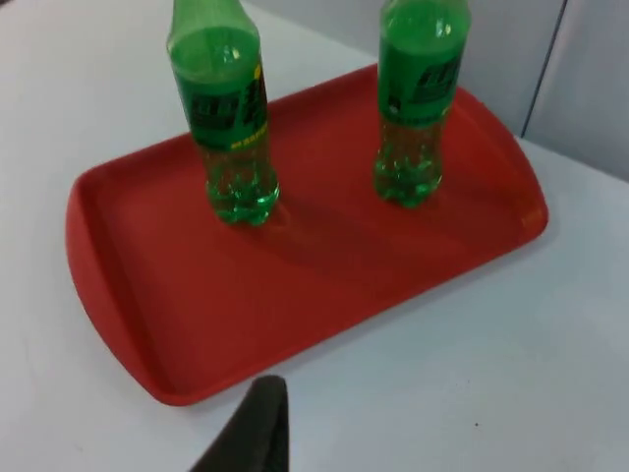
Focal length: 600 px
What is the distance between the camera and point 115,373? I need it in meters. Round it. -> 0.44 m
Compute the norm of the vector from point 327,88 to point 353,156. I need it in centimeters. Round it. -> 8 cm
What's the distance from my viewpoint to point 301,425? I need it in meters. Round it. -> 0.42 m
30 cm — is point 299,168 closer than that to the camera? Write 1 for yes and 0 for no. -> 0
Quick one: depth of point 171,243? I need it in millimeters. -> 510 mm
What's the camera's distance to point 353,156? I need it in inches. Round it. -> 22 in
